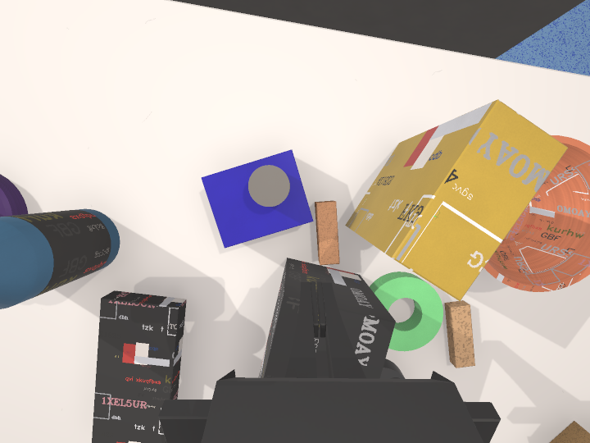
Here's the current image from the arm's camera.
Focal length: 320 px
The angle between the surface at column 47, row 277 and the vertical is 0 degrees.
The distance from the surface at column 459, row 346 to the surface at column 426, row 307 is 0.054 m.
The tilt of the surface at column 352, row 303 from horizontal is 90 degrees.
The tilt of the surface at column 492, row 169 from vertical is 90 degrees.
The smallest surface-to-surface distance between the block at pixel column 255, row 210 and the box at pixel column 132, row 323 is 0.076 m.
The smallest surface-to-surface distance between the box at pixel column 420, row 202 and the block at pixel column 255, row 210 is 0.034 m.
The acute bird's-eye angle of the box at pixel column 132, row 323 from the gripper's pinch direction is 83 degrees.
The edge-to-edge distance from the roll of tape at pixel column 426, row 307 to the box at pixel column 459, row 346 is 0.010 m.
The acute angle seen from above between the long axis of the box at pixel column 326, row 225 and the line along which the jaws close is 86 degrees.
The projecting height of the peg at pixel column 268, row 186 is 0.026 m.
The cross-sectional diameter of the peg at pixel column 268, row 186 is 0.030 m.
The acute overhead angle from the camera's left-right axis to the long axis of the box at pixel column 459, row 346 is 82 degrees.
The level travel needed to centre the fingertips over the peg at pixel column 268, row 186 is 0.058 m.
